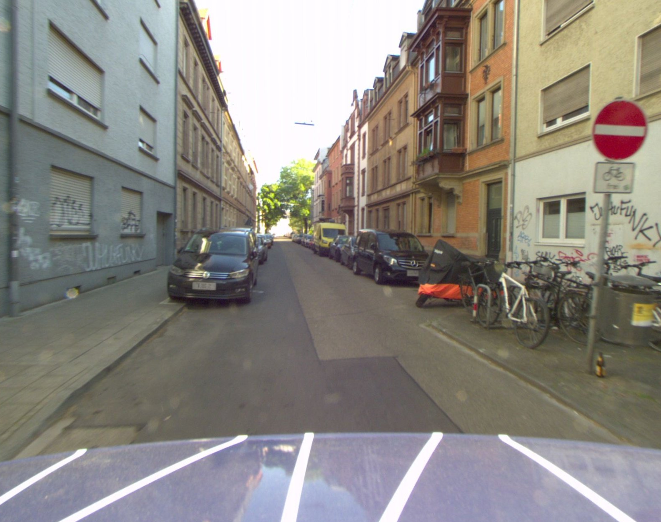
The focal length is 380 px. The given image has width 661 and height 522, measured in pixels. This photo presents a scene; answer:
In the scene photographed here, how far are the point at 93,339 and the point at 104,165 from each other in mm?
5568

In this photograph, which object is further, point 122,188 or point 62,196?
point 122,188

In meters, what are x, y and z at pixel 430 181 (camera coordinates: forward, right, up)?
(16.28, 4.21, 3.40)

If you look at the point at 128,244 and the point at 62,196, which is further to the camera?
the point at 128,244

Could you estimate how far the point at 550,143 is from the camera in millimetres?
10930

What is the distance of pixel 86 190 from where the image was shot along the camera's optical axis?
854 cm

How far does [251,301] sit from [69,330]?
405 cm

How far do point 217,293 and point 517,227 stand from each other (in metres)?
9.72

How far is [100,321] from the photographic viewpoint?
659cm

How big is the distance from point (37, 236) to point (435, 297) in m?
7.75

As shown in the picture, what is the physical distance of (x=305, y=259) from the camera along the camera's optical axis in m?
23.2

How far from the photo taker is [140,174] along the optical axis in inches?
461

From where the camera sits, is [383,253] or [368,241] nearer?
[383,253]

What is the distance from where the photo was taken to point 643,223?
326 inches

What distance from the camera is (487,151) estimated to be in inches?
553

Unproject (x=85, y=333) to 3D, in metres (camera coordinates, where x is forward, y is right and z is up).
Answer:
(5.83, -3.88, -1.15)

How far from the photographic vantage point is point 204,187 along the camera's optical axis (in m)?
20.8

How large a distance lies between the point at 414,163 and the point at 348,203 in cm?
1645

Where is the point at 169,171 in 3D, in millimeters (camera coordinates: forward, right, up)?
(14786, -6547, 3637)

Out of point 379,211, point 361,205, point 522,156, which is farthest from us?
point 361,205

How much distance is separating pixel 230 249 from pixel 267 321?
4016mm

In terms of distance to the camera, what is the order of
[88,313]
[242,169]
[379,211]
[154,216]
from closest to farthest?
[88,313] < [154,216] < [379,211] < [242,169]

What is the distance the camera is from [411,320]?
7.71 m
